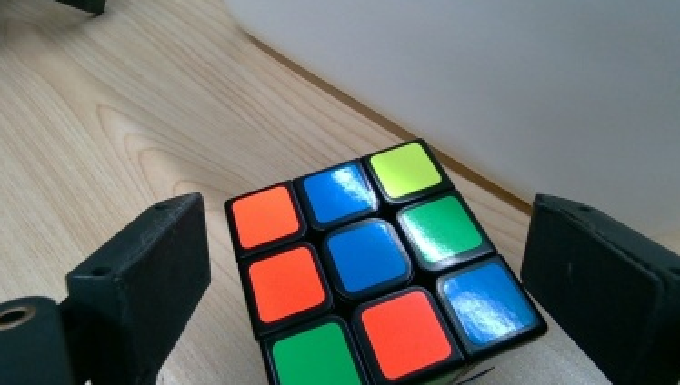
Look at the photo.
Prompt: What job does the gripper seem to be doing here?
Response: It seems to be lining up to grasp the puzzle cube.

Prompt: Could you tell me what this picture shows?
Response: A scrambled puzzle cube with colourful stickers sits on a light wood-grain surface between two black gripper fingers, with a plain pale surface behind it.

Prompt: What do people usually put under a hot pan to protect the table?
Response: A trivet or heatproof mat

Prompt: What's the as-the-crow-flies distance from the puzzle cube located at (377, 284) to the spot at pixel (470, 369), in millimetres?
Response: 26

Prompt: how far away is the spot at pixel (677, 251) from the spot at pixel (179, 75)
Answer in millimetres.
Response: 241

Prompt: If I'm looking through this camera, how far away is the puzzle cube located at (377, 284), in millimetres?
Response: 85

